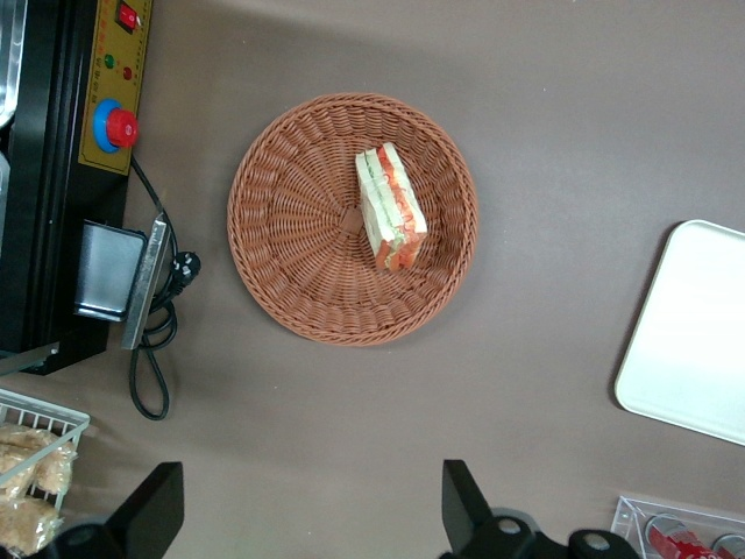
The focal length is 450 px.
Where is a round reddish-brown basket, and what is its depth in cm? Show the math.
Location: (291, 221)
Endpoints: (352, 94), (352, 345)
Apparent size = 345 − 94 = 251 px
Actual size ≈ 29.1 cm
Distance = focal length × actual size / apparent size = 450 × 29.1 / 251 = 52.2 cm
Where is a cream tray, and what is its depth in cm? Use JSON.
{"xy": [693, 338], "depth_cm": 59.4}
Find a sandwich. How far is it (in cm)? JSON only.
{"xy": [390, 209], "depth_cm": 47.1}
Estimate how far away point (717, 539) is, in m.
0.620
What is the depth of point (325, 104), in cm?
51.3
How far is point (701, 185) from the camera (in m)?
0.577
